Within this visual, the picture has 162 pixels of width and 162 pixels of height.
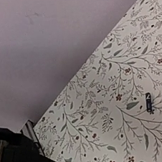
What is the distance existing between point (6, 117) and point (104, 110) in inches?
14.42

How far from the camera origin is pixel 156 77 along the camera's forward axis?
51.1 cm

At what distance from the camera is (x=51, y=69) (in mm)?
785

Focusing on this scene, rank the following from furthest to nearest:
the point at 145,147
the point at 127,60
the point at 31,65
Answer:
the point at 31,65 → the point at 127,60 → the point at 145,147

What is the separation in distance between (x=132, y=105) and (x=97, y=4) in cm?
39.8

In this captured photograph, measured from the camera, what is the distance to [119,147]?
1.562 feet

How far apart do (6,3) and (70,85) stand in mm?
310

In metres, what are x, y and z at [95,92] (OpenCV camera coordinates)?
(0.036, 0.031, 0.637)

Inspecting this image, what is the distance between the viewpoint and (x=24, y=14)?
27.32 inches

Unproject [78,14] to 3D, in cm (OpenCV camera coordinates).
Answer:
(-0.9, -21.0, 75.8)

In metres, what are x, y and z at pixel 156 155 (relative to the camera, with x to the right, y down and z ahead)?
(0.133, 0.131, 0.404)

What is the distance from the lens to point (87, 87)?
677 millimetres

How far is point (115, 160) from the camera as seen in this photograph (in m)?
0.465

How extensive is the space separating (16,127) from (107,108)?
38.0cm

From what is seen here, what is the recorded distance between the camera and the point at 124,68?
0.605 metres

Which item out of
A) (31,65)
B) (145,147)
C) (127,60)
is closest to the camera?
(145,147)

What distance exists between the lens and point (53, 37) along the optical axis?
752 mm

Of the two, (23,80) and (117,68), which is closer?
(117,68)

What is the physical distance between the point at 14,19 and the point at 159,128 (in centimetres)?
50.2

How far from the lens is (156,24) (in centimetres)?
61.0

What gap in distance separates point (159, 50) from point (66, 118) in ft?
1.000

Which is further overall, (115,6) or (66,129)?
(115,6)

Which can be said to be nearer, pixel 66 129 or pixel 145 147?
pixel 145 147
